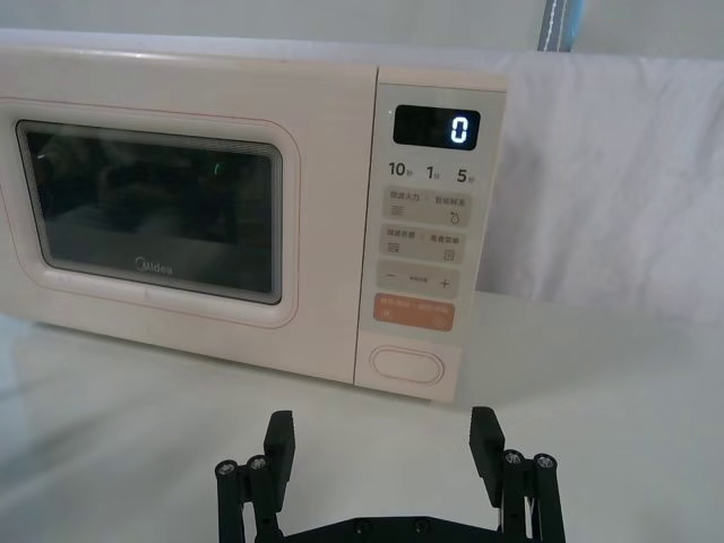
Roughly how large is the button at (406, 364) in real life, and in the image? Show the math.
True size ~ 5.7 cm
Opposite edges: (370, 358), (442, 370)
Apparent size = sqrt((442 - 370)**2 + (370 - 358)**2) = 73 px
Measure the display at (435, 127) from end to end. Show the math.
True size ~ 5.1 cm
Opposite edges: (395, 124), (477, 131)
Apparent size = sqrt((477 - 395)**2 + (131 - 124)**2) = 82 px
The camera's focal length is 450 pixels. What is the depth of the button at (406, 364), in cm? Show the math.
Distance from the camera = focal length * true size / apparent size = 450 * 5.7 / 73 = 35.1 cm
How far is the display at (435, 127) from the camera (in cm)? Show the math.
Distance from the camera = focal length * true size / apparent size = 450 * 5.1 / 82 = 28.0 cm
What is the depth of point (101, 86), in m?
0.313
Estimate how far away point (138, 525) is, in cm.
25.2
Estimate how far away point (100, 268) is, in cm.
38.5
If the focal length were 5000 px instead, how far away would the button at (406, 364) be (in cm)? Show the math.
Distance from the camera = focal length * true size / apparent size = 5000 * 5.7 / 73 = 390.4 cm
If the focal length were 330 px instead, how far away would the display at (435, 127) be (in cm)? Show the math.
Distance from the camera = focal length * true size / apparent size = 330 * 5.1 / 82 = 20.5 cm
